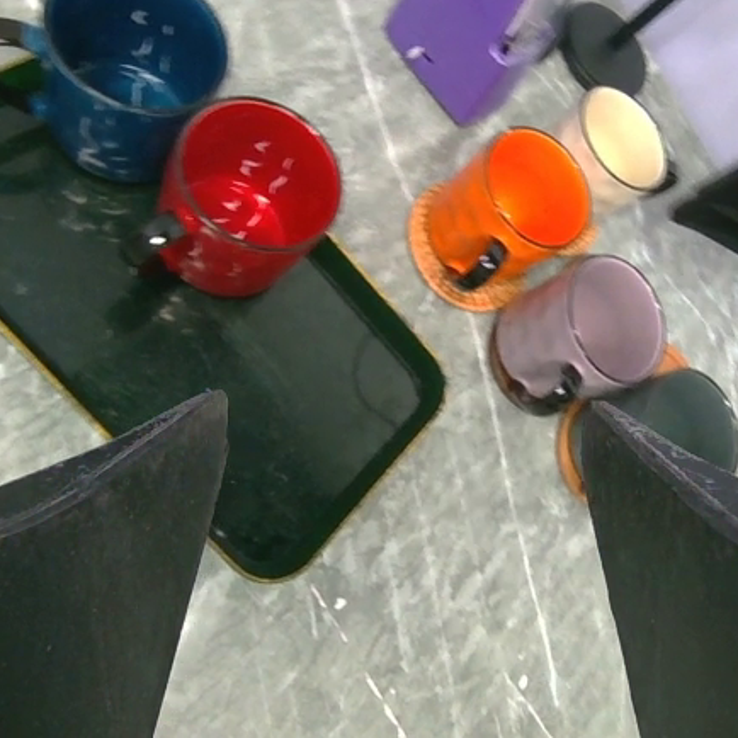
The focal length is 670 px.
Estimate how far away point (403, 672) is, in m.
0.40
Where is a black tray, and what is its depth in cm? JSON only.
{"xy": [332, 385], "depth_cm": 42.5}
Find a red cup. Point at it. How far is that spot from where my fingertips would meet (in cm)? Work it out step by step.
Where the fingertips would meet: at (403, 413), depth ~ 14.9 cm
Red cup: at (252, 177), depth ~ 40.3 cm
Ahead = object depth - fingertip depth = 40.3 - 14.9 = 25.4 cm
Right of the fingertips ~ -10.2 cm
Down from the fingertips ~ -11.2 cm
Total distance = sqrt(ahead**2 + right**2 + down**2) = sqrt(25.4**2 + (-10.2)**2 + (-11.2)**2) = 29.6 cm
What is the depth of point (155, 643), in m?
0.11
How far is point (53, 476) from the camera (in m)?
0.10
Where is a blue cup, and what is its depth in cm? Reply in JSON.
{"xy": [128, 45], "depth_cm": 38.3}
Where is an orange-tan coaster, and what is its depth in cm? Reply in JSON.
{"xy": [493, 300], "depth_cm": 50.7}
